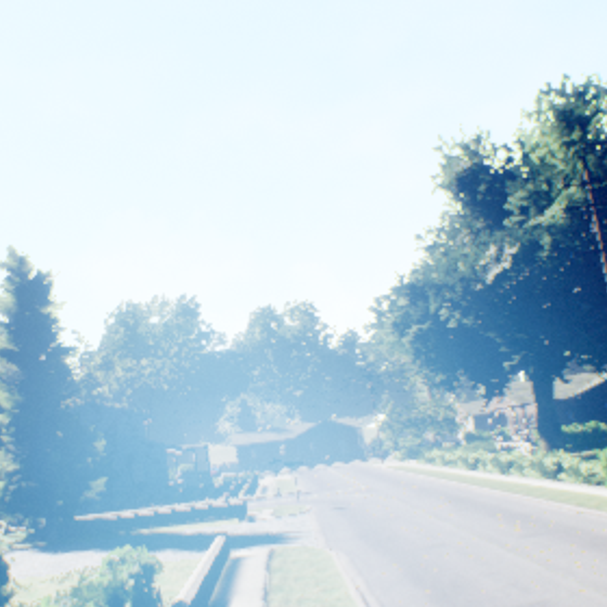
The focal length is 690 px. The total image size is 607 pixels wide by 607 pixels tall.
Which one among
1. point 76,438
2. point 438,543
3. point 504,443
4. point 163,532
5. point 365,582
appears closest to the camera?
point 365,582

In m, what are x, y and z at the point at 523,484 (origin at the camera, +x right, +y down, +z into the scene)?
(10.81, 9.33, 36.19)

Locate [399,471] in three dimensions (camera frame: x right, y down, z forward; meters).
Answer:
(7.94, 14.75, 60.34)

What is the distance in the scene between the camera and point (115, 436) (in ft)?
188

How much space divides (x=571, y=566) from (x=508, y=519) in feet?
29.3

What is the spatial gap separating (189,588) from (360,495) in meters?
28.7

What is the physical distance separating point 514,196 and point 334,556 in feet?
99.6

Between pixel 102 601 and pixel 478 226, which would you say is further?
pixel 478 226

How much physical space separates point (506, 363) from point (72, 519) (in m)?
28.2

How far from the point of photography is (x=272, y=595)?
15.9 meters

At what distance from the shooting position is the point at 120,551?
42.7 feet

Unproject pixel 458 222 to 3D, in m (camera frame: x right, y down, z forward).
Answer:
(10.49, -5.38, 51.37)

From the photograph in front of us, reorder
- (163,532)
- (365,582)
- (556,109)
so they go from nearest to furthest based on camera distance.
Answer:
(365,582)
(163,532)
(556,109)

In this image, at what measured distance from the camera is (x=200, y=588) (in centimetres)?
1473

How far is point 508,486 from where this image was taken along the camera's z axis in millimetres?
35916

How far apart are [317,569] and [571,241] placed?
31.1 metres

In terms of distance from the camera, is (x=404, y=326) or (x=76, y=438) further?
(x=404, y=326)

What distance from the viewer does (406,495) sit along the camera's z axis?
3835cm

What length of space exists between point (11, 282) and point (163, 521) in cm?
1549

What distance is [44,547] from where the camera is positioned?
105 feet

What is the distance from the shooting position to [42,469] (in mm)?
34061

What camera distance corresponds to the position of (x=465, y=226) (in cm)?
5076

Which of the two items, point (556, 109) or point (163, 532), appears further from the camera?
point (556, 109)
